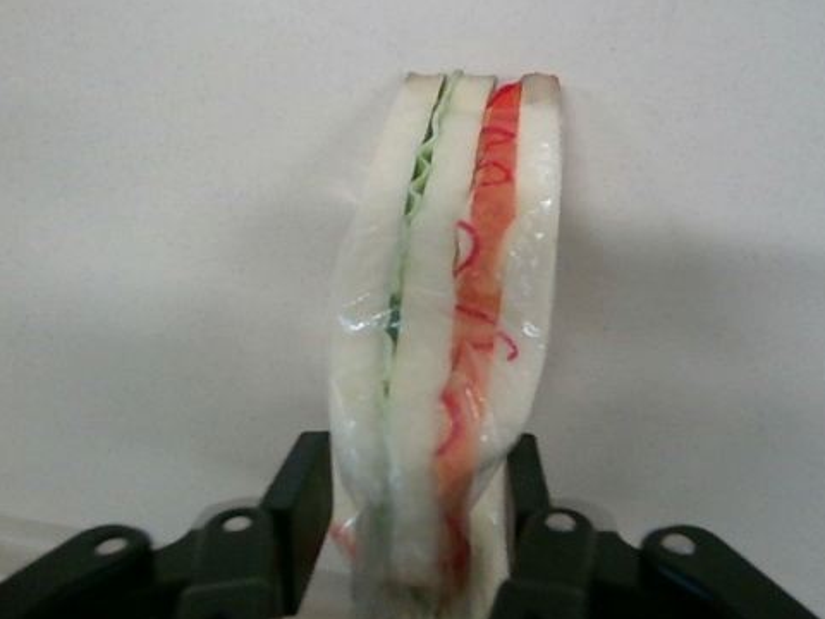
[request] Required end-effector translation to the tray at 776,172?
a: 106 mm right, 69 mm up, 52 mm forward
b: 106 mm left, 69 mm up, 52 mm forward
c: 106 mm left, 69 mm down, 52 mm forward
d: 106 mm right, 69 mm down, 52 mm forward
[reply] a
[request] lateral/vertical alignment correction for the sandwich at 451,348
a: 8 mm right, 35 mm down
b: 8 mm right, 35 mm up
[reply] b
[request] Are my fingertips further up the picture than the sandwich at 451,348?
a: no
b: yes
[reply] a
